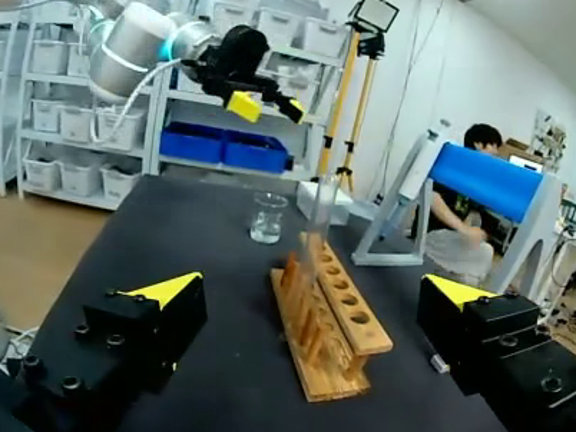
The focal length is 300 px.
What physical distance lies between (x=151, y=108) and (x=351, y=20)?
1400 mm

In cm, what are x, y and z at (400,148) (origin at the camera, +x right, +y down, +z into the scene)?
(109.3, -64.8, 274.5)

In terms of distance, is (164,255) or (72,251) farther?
(72,251)

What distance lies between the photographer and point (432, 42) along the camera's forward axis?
2.38 m

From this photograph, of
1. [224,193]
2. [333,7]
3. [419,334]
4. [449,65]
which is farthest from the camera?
[449,65]

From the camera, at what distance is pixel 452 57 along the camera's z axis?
2479 millimetres

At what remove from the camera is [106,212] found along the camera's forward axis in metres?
2.02

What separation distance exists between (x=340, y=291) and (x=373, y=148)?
2.57 metres

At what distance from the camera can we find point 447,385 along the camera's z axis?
294 mm

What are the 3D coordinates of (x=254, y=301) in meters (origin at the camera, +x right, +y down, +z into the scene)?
(-0.049, 0.122, 0.419)

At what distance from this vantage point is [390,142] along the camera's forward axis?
2694 millimetres

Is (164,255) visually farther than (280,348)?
Yes

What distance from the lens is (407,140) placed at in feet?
8.97

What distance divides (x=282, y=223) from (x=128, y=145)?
151.2 centimetres

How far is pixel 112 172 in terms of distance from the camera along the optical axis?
6.070 ft

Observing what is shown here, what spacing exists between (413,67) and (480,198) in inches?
105.71

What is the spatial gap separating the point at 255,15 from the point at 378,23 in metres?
0.84

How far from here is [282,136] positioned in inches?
98.72

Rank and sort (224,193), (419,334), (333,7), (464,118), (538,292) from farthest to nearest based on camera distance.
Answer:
(464,118) → (333,7) → (538,292) → (224,193) → (419,334)

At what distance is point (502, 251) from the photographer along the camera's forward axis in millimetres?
2729

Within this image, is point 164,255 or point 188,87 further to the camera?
point 188,87

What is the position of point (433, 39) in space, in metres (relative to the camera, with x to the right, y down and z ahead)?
(1.433, -1.724, 2.365)

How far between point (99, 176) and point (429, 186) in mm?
2243
